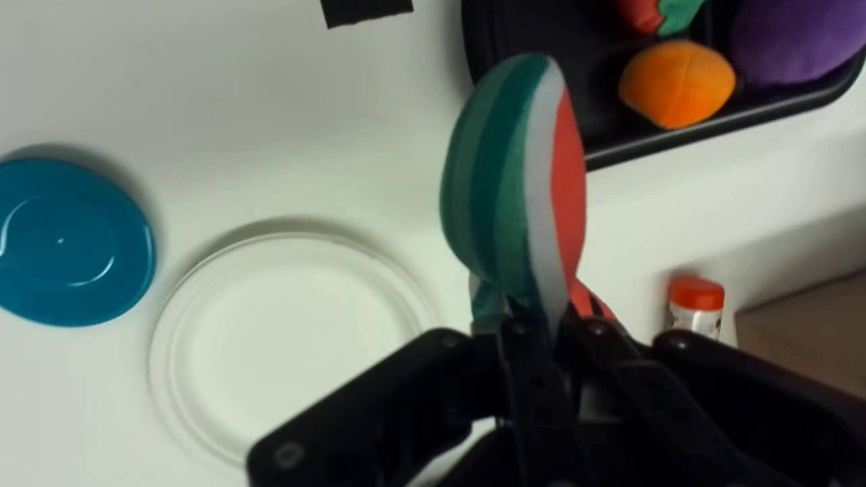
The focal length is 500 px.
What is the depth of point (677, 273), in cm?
35.8
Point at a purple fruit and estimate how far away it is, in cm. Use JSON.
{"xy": [798, 39], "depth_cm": 27.1}
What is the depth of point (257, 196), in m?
0.296
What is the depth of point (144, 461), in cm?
33.1
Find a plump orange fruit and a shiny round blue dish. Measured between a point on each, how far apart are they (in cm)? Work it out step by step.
Plump orange fruit: pixel (677, 84), depth: about 27.3 cm
Shiny round blue dish: pixel (67, 251), depth: about 28.1 cm
Difference across the image: about 35.3 cm
Depth difference = 28.1 - 27.3 = 0.8 cm
Straight-line distance = sqrt(difference across the image^2 + depth difference^2) = sqrt(35.3^2 + 0.8^2) = 35.3 cm
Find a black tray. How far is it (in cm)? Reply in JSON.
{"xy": [490, 33], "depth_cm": 26.8}
